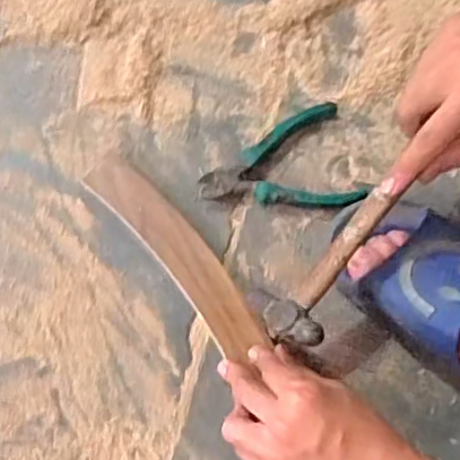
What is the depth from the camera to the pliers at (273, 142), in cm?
62.1
